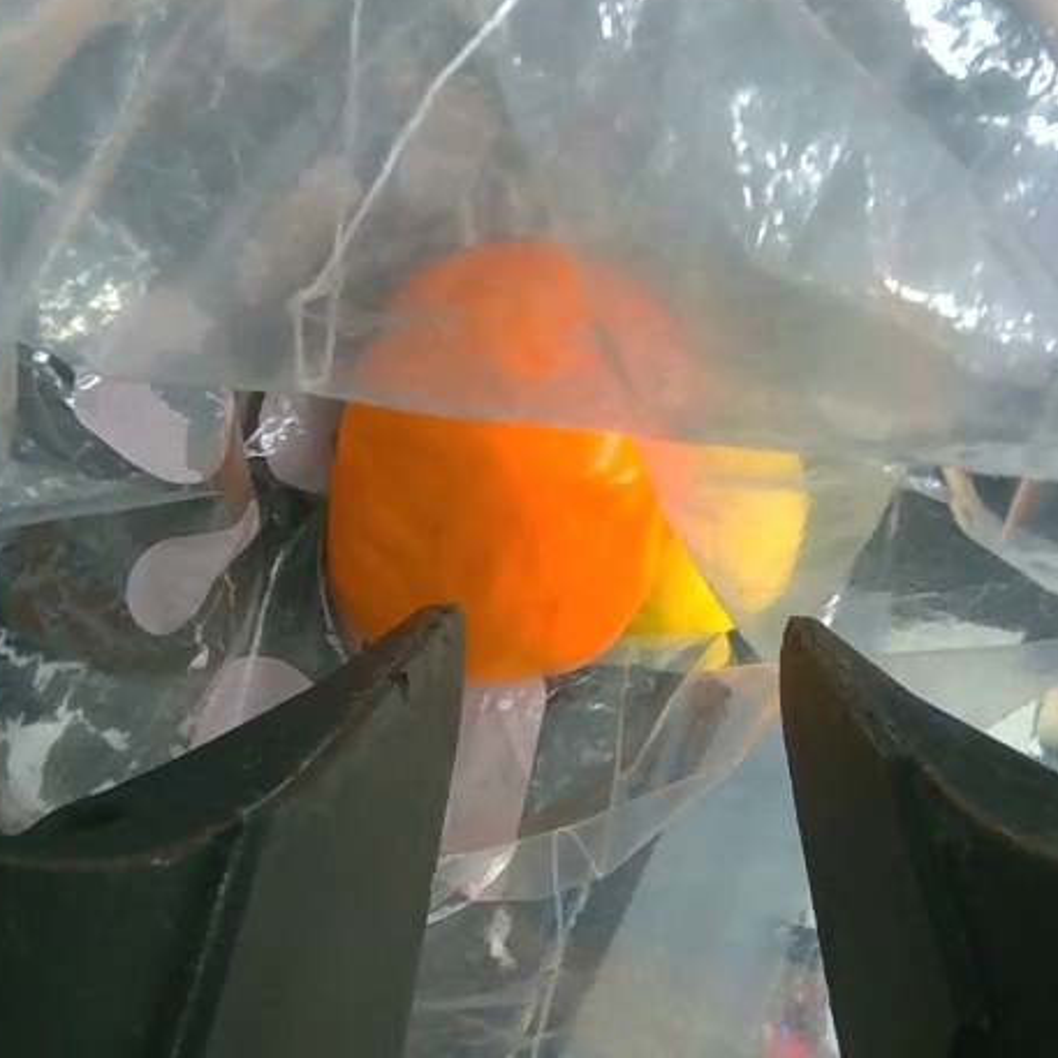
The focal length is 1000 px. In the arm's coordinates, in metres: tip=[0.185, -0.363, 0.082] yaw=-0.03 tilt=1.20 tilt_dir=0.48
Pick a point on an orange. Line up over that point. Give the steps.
Orange: pixel (496, 515)
Where the gripper would land: (475, 599)
Gap right in the picture ≈ 0.003 m
Gap up in the picture ≈ 0.014 m
Picture right, in the arm's axes = (cos(yaw), sin(yaw)) = (cos(-0.03), sin(-0.03)) = (1.000, -0.030)
Picture up, in the arm's axes = (-sin(yaw), cos(yaw)) = (0.030, 1.000)
Move = gap right × picture right + gap up × picture up = 0.003 × (1.000, -0.030) + 0.014 × (0.030, 1.000) = (0.003, 0.014) m
Goal = tip + move = (0.185, -0.363) + (0.003, 0.014) = (0.188, -0.349) m
Length of the move = √(0.003² + 0.014²) = 0.014 m
Lined up before moving (within 0.02 m)? 0.014 < 0.02, so yes
